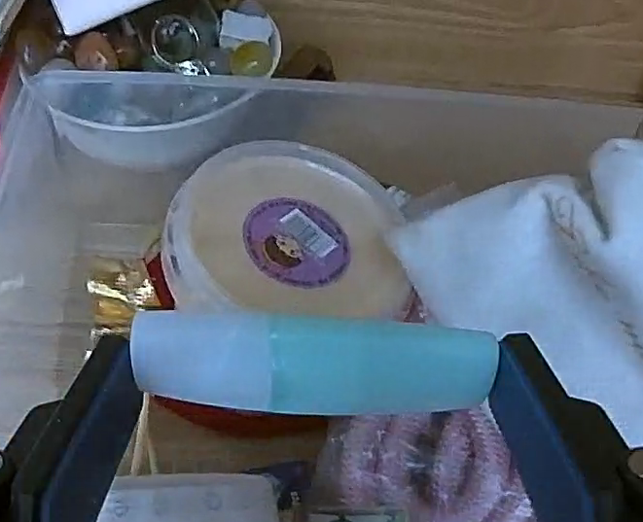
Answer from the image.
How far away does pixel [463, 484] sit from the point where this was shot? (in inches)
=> 6.3in.
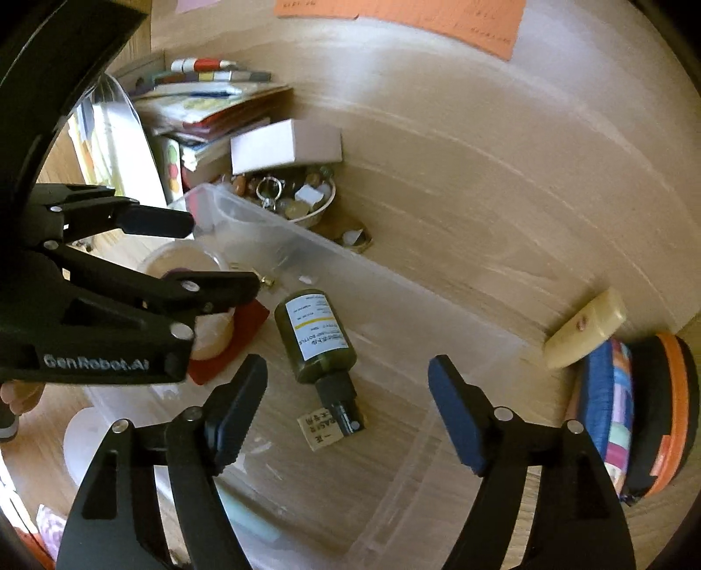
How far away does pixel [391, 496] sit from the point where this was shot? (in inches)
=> 5.5in.
